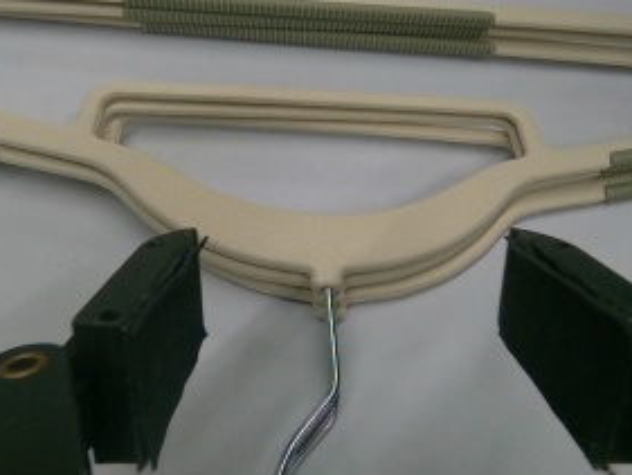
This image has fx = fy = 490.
The spot at (237, 122) is at a depth of 176 mm.
Measured from the camera, the spot at (214, 426) is 123 mm away.
The real-world distance between the spot at (7, 219) and the spot at (552, 422) is approximately 169 mm.
